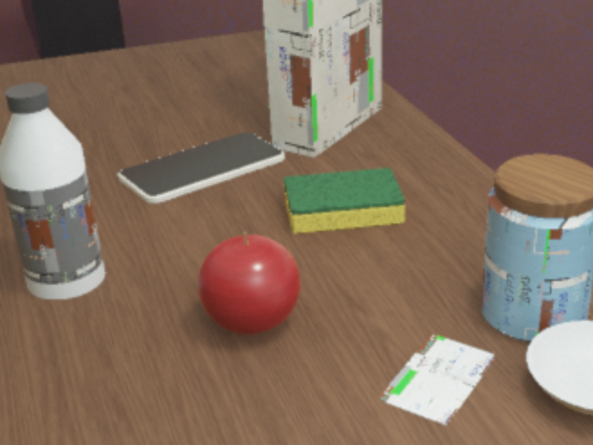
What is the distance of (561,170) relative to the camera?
2.144 ft

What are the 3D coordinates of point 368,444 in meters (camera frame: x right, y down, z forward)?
(0.048, 0.148, 0.595)

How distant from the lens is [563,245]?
62.6cm

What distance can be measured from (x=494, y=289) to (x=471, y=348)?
0.049 meters

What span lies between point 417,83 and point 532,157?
2254 millimetres

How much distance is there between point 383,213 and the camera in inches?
32.81

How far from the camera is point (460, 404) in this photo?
2.038 ft

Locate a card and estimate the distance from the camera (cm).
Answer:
(438, 379), 64.6 cm

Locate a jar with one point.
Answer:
[541, 244]

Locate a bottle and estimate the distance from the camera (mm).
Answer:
(47,199), 716 mm

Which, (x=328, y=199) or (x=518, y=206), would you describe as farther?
(x=328, y=199)

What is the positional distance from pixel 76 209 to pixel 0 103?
0.461 m

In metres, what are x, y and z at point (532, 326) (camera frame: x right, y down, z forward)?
(0.178, 0.079, 0.664)

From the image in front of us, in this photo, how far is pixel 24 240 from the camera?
29.13 inches

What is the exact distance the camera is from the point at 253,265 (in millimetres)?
668

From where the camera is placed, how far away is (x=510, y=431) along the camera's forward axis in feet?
1.955

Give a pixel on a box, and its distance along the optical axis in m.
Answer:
[323, 33], 0.926 m

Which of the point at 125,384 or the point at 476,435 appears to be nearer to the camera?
the point at 476,435

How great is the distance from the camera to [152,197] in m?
0.894

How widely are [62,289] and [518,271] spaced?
0.370m
